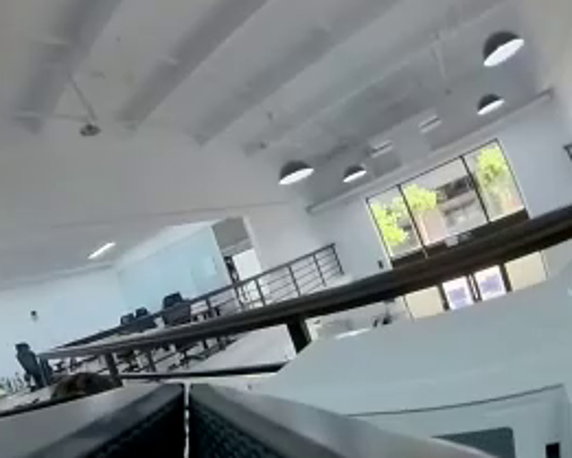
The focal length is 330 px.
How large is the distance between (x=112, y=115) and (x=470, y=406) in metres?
4.720

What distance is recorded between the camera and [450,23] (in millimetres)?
4387

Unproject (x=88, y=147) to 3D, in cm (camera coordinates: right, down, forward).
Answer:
(-245.5, -105.9, 361.6)

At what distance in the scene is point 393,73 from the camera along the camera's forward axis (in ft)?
16.742

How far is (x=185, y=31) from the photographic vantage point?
10.486 feet

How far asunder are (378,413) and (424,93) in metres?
6.616

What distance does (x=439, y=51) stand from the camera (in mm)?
4801

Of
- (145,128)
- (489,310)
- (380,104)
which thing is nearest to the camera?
(489,310)

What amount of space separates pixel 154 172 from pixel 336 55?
307.2 cm

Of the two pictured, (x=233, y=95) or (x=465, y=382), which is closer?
(x=465, y=382)

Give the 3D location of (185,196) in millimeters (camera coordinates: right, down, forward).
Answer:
(-1439, -482, 4613)

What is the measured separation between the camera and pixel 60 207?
319.3 centimetres

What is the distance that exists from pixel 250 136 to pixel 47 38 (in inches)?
146.87

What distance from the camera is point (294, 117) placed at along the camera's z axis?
220.68 inches

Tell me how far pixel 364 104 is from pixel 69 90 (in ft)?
15.396

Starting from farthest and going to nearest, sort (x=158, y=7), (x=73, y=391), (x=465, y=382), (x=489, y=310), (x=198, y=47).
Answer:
1. (x=198, y=47)
2. (x=158, y=7)
3. (x=73, y=391)
4. (x=489, y=310)
5. (x=465, y=382)

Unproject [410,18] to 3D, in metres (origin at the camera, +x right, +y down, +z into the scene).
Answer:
(1.828, -2.792, 4.152)

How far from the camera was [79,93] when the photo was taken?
2.953 m

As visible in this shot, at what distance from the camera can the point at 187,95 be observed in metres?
4.214

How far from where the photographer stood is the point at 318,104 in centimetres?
544.7

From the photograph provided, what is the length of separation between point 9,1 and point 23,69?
842mm

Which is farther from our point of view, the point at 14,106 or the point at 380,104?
the point at 380,104

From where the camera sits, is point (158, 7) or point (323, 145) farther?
point (323, 145)
